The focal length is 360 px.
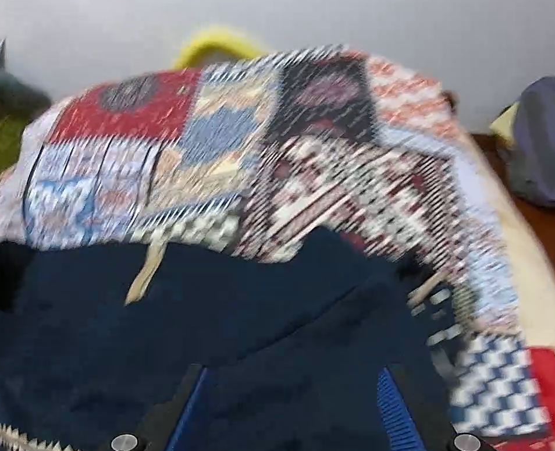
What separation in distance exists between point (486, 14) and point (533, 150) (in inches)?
19.57

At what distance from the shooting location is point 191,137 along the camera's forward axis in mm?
515

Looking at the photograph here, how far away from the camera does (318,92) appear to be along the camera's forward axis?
0.480m

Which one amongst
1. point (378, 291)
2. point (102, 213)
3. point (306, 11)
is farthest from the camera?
point (306, 11)

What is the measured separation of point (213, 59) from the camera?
3.974ft

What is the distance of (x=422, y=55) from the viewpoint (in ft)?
3.596

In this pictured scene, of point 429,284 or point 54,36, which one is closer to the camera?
point 429,284

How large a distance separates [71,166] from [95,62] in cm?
108.4

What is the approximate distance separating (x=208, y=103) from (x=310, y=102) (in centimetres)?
18.2

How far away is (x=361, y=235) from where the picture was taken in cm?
34.8

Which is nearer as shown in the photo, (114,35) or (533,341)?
(533,341)

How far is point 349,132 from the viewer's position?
408mm

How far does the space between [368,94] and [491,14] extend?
3.047ft

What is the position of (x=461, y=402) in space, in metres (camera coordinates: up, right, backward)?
(-0.120, 0.130, -0.206)

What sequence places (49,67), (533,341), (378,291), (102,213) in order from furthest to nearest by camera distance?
(49,67) > (102,213) > (533,341) > (378,291)

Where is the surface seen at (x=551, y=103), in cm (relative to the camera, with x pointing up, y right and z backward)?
(46.4, 90.8, -91.0)

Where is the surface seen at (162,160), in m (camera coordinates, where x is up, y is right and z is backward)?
(0.098, -0.166, -0.497)

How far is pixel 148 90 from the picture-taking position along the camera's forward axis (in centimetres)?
57.1

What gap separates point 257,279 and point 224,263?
0.108ft

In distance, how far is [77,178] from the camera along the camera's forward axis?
0.471m

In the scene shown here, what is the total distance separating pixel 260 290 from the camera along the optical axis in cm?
24.1

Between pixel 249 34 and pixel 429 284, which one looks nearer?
pixel 429 284

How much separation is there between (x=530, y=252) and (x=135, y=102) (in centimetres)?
61.2
